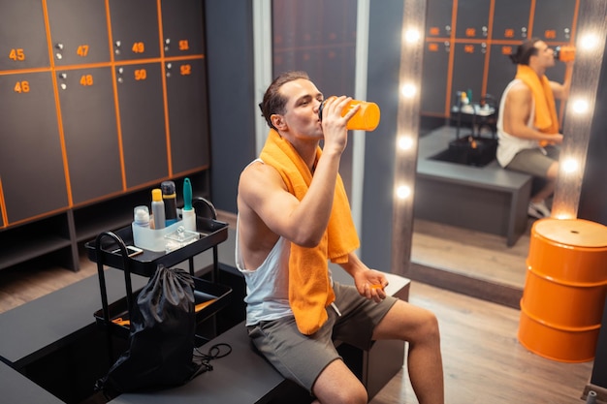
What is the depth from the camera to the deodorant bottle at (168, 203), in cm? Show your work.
Opposite edges: (167, 180), (172, 223)
Physical size across the view ≈ 14.2 cm
Apparent size = √((172 - 167)² + (223 - 180)²) = 43 px
Focal length ≈ 590 px
Depth = focal length × physical size / apparent size = 590 × 14.2 / 43 = 194.8 cm
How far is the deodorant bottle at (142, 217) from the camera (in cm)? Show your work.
Opposite edges: (141, 205), (141, 226)
Physical size across the view ≈ 6.8 cm
Apparent size = 226 - 205 = 21 px
Depth = focal length × physical size / apparent size = 590 × 6.8 / 21 = 191.0 cm
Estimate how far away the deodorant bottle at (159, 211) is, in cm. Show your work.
Opposite edges: (156, 188), (159, 229)
Physical size across the view ≈ 13.2 cm
Apparent size = √((159 - 156)² + (229 - 188)²) = 41 px
Depth = focal length × physical size / apparent size = 590 × 13.2 / 41 = 190.0 cm
